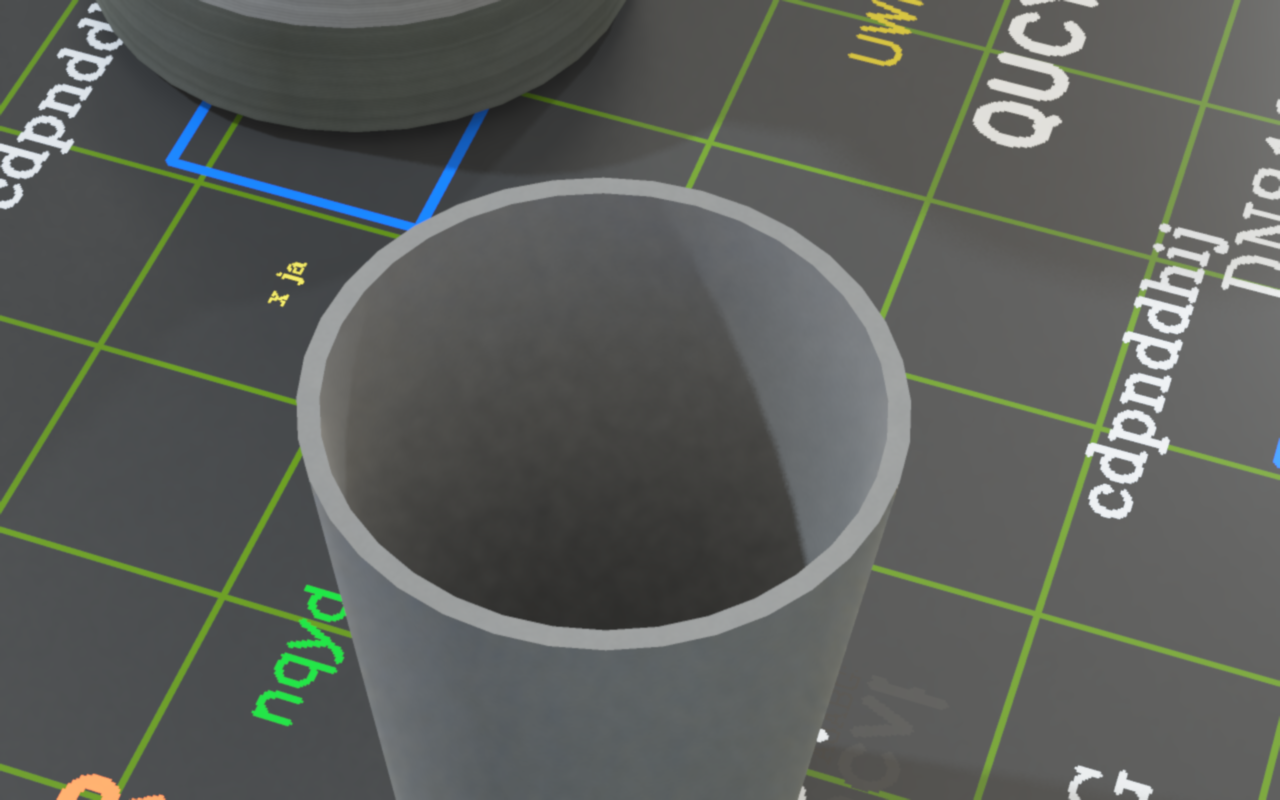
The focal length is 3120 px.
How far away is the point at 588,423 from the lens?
0.466 m

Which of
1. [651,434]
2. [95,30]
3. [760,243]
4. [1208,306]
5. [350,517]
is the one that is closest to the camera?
[350,517]

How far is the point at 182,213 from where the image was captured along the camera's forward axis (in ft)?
1.922

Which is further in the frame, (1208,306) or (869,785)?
(1208,306)

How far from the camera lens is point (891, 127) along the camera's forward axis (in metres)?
0.605

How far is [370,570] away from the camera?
39.4 cm

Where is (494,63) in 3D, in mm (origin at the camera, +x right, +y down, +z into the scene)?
(-28, -64, 592)

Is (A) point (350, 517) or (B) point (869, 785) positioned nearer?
(A) point (350, 517)

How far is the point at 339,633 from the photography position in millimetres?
525

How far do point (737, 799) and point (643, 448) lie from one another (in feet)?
0.203

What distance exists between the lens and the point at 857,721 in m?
0.516

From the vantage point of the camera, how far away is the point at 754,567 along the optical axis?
0.472 m

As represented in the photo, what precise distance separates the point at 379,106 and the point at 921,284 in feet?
0.353

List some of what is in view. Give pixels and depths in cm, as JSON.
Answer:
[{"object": "cup", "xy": [601, 491], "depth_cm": 47.6}]

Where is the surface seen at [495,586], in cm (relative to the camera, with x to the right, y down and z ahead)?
(-2.2, 2.9, 48.4)

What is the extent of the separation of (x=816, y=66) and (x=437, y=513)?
0.185 metres

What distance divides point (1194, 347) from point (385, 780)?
172 mm

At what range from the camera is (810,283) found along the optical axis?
0.430 metres
